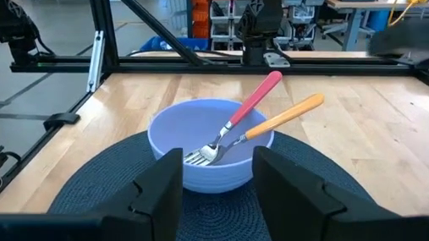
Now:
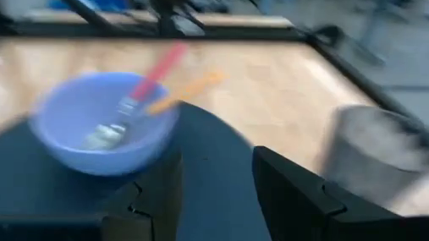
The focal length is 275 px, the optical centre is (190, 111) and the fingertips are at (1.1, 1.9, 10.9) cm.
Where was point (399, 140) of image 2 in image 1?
out of view
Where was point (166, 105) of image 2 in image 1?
[263, 131]
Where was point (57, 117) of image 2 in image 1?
[163, 135]
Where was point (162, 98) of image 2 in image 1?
[259, 123]
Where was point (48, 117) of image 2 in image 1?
[157, 135]
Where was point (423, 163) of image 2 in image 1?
out of view
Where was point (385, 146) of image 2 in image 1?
out of view
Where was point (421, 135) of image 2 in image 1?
out of view
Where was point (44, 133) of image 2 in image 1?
[155, 146]
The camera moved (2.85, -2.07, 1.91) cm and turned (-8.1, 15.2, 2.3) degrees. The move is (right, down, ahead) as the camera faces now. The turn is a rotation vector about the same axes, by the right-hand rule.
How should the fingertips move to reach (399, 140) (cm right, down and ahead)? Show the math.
In image 1: out of view, so can't triangulate
Depth by eye ≈ 26.7 cm
Right of the camera ≈ 20.5 cm
Down from the camera ≈ 2.9 cm
From the fingertips = (right, down, depth) - fingertips = (20.5, 2.9, 26.7) - (1.1, 1.9, 10.9) = (19.4, 1.0, 15.8) cm
Between the fingers? no
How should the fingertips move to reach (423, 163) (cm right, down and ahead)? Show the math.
In image 1: out of view, so can't triangulate
Depth by eye ≈ 24.7 cm
Right of the camera ≈ 21.1 cm
Down from the camera ≈ 4.8 cm
From the fingertips = (right, down, depth) - fingertips = (21.1, 4.8, 24.7) - (1.1, 1.9, 10.9) = (20.0, 2.9, 13.8) cm
Between the fingers? no
